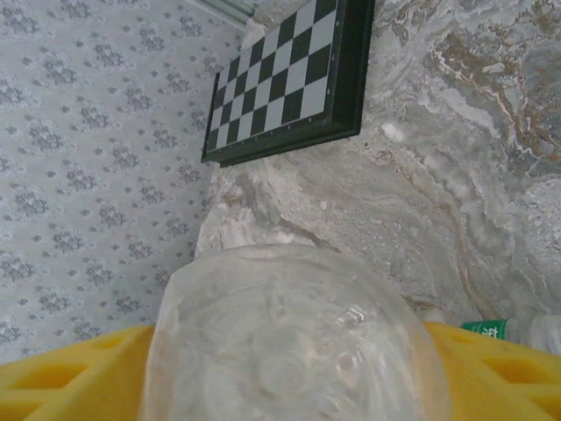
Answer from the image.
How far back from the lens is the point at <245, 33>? 693 mm
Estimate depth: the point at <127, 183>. 663 mm
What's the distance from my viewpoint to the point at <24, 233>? 585 mm
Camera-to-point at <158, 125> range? 678 mm
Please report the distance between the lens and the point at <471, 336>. 81 mm
